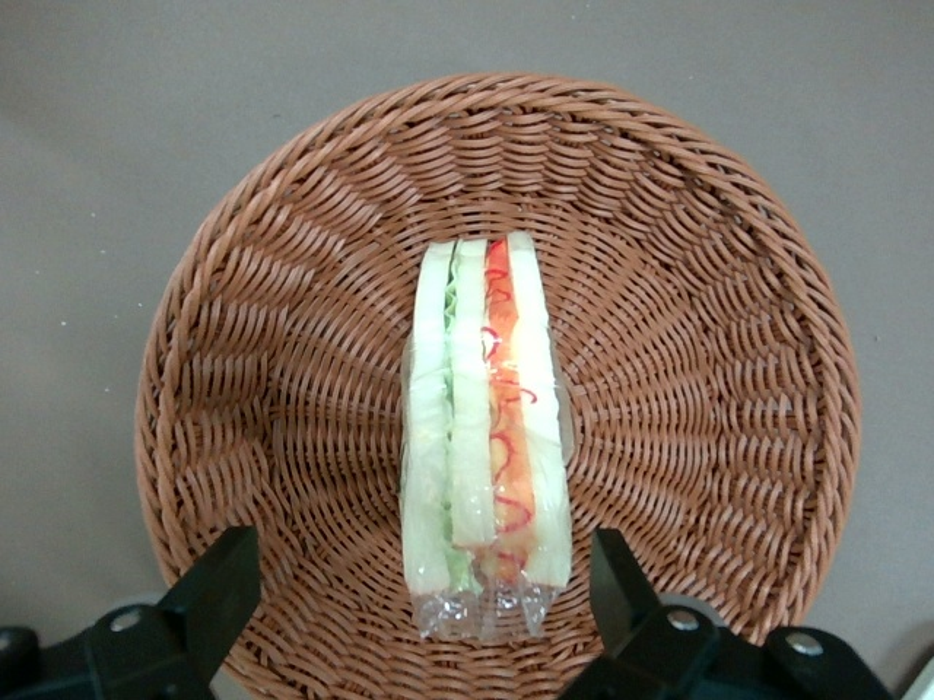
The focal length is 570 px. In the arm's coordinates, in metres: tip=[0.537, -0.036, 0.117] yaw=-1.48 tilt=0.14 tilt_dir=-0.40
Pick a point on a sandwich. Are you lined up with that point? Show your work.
Sandwich: pixel (483, 439)
Where the gripper would land: (429, 538)
Gap right in the picture ≈ 0.017 m
Gap up in the picture ≈ 0.026 m
Picture right, in the arm's axes = (cos(yaw), sin(yaw)) = (cos(-1.48), sin(-1.48)) = (0.091, -0.996)
Picture up, in the arm's axes = (-sin(yaw), cos(yaw)) = (0.996, 0.091)
Move = gap right × picture right + gap up × picture up = 0.017 × (0.091, -0.996) + 0.026 × (0.996, 0.091) = (0.027, -0.015) m
Target = tip + move = (0.537, -0.036) + (0.027, -0.015) = (0.564, -0.051) m
Length of the move = √(0.027² + (-0.015)²) = 0.031 m
Lined up (within 0.02 m)? 0.031 ≥ 0.02, so no
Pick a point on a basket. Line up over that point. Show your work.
Basket: pixel (261, 336)
Where the gripper would land: (429, 538)
Gap right in the picture ≈ -0.074 m
Gap up in the picture ≈ 0.059 m
Picture right, in the arm's axes = (cos(yaw), sin(yaw)) = (cos(-1.48), sin(-1.48)) = (0.091, -0.996)
Picture up, in the arm's axes = (-sin(yaw), cos(yaw)) = (0.996, 0.091)
Move = gap right × picture right + gap up × picture up = -0.074 × (0.091, -0.996) + 0.059 × (0.996, 0.091) = (0.052, 0.079) m
Target = tip + move = (0.537, -0.036) + (0.052, 0.079) = (0.589, 0.043) m
Length of the move = √(0.052² + 0.079²) = 0.095 m
Lined up before the move (within 0.02 m)? 0.095 ≥ 0.02, so no
